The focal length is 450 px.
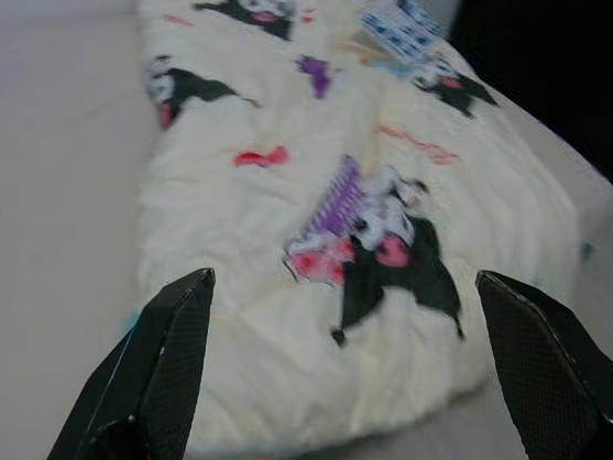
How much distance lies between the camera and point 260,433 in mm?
341

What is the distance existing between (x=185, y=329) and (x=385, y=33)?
2.975 ft

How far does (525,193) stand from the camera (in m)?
0.63

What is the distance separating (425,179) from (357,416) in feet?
1.07

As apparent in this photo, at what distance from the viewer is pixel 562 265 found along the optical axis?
0.63 m

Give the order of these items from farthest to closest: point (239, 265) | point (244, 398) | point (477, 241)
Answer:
point (477, 241)
point (239, 265)
point (244, 398)

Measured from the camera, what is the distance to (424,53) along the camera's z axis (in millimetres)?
865

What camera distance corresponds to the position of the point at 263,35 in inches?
33.92

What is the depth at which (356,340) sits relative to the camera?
16.83 inches

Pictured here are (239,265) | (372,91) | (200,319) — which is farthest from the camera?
(372,91)

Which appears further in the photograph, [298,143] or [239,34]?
[239,34]

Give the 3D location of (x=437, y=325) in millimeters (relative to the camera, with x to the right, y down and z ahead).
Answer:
(140, 102, 475)

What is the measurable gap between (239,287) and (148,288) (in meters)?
0.08

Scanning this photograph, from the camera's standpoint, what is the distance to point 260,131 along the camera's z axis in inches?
24.36

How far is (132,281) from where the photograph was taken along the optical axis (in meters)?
0.48

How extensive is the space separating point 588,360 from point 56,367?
17.84 inches

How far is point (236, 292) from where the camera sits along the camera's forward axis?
0.42 m

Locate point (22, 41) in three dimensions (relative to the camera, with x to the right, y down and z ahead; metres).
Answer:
(-0.523, -0.348, 0.813)

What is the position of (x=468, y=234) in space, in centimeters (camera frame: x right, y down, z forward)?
(20.1, 0.6, 55.0)

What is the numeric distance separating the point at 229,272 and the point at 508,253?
1.184 feet

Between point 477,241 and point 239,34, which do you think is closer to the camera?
point 477,241

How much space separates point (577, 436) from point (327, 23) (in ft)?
3.11

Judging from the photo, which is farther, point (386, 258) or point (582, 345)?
point (386, 258)
